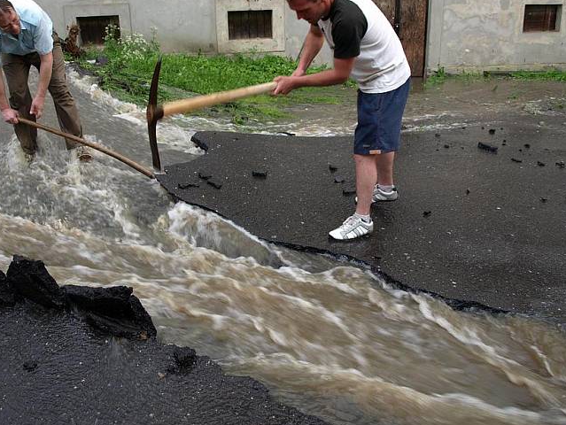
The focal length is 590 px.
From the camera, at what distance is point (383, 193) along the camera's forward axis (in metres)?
4.89

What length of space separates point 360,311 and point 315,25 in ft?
6.36

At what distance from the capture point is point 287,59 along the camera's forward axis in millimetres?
12614

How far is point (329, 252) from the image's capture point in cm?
411

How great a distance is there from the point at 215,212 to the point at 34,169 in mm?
2087

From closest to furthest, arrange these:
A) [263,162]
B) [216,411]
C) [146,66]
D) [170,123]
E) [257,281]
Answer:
[216,411] → [257,281] → [263,162] → [170,123] → [146,66]

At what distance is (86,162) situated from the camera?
228 inches

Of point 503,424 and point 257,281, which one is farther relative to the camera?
point 257,281

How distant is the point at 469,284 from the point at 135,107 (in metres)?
5.79

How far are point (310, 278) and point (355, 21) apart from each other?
1.66 m

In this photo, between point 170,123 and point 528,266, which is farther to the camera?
point 170,123

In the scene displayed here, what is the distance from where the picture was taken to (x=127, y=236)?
4.74m

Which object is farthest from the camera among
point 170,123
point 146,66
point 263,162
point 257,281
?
point 146,66

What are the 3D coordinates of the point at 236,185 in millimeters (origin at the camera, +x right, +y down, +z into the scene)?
(-432, -249, 5371)

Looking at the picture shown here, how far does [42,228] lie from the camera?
475 centimetres

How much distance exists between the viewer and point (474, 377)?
3.02 meters

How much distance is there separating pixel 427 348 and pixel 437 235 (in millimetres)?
1325

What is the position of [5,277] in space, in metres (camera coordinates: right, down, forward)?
(-1.55, 0.37, 3.25)

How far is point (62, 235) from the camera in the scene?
4.69 m

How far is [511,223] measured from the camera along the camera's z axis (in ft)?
15.1

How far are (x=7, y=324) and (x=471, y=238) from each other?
3.13m

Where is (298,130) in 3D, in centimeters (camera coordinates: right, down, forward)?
(22, -112, 797)
